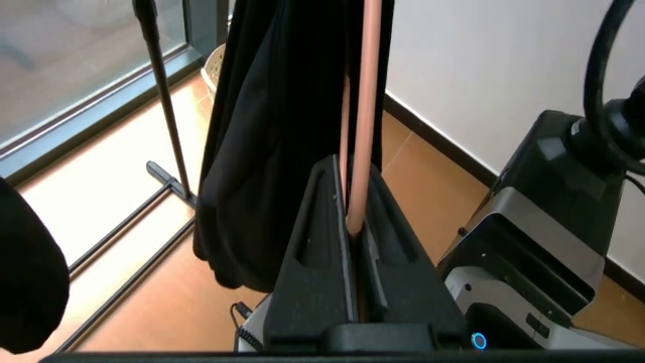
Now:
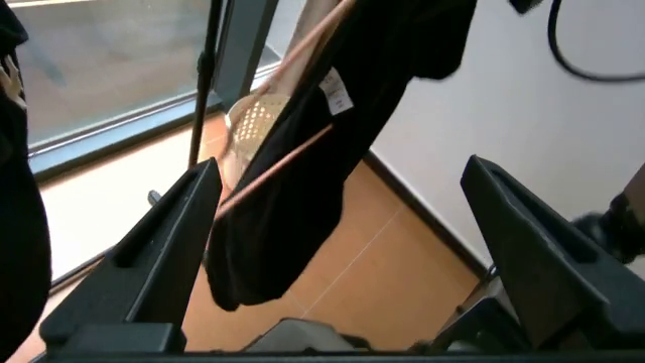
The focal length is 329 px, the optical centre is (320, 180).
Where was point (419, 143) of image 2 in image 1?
[419, 62]
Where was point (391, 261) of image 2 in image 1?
[405, 192]
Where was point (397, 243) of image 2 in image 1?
[409, 173]
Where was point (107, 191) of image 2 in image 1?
[105, 169]
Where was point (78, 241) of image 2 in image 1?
[88, 222]
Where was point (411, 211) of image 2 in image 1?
[420, 137]
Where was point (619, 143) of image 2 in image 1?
out of view
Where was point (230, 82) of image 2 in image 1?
[204, 32]
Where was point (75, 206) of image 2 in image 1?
[77, 189]
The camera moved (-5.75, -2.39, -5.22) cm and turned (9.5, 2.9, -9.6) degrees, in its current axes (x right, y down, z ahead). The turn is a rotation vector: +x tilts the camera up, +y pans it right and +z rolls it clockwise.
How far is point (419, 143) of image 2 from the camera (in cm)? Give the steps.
Same point in image 1: (419, 62)
Lens distortion: small
With the camera's turn undone = (419, 62) rotated by (-9.5, -2.9, 9.6) degrees = (410, 137)
Disparity in x = 410 − 419 = -9 px, too small to triangulate
Depth ≈ 163.3 cm
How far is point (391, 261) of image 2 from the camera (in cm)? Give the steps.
Same point in image 1: (405, 192)
Lens distortion: small
With the camera's turn undone = (405, 192) rotated by (-9.5, -2.9, 9.6) degrees = (381, 260)
Disparity in x = 381 − 391 = -10 px
Pixels from centre = 381 − 320 = 61 px
Depth = (focal length × move right − pixels from centre × move ahead) / disparity = (329 × (-5.75) − 61 × (-5.22)) / (-10) = (-1891.75 − (-318.42)) / (-10) = -1573.33 / (-10) = 157.3 cm
